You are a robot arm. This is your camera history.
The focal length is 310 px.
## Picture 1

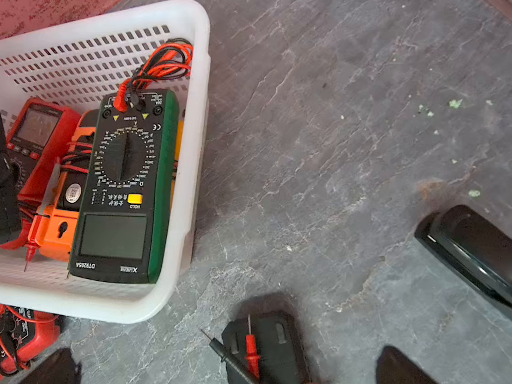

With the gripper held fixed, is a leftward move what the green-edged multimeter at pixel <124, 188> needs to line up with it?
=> No.
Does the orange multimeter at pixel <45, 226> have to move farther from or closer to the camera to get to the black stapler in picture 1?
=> closer
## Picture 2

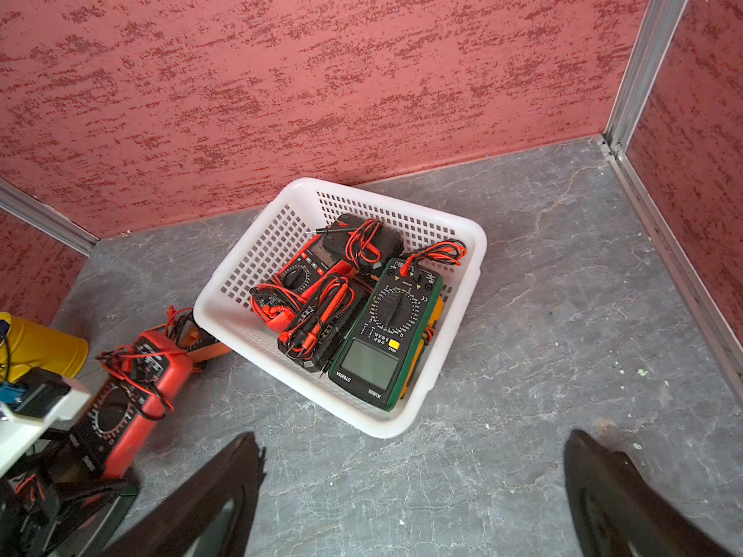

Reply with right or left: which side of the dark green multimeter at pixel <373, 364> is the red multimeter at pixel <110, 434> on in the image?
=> left
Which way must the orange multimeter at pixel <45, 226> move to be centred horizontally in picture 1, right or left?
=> right
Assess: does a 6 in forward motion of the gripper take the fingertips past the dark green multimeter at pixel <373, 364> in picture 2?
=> No.
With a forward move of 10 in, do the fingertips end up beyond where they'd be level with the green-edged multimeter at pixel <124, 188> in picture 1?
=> Yes.
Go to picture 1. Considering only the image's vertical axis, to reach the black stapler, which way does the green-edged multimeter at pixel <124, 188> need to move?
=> down
